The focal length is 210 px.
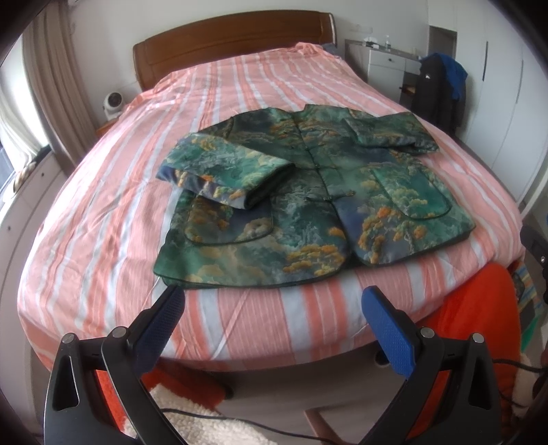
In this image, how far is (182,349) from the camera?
0.256 metres

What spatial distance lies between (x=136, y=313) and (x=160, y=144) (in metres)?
0.560

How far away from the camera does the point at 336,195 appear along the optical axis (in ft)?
1.138

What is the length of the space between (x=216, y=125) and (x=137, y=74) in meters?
1.679

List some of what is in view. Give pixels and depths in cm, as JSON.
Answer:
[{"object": "bed", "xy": [113, 192], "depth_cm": 46.6}]

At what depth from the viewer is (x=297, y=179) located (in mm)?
381

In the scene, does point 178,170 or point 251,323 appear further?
point 178,170

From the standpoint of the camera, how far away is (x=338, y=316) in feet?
0.871

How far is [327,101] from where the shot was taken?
76.0cm

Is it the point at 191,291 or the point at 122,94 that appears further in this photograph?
the point at 122,94

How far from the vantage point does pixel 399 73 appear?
4.380 feet

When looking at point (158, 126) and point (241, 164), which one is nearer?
point (241, 164)

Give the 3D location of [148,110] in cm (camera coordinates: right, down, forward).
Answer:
(-73.6, -70.4, 96.3)

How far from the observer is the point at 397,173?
1.220 feet

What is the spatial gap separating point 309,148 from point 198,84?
119.2 centimetres

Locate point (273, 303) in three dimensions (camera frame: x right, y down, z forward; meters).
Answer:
(0.003, 0.102, 0.274)

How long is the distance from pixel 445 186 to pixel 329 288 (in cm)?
35.4

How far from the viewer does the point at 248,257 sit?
11.44 inches
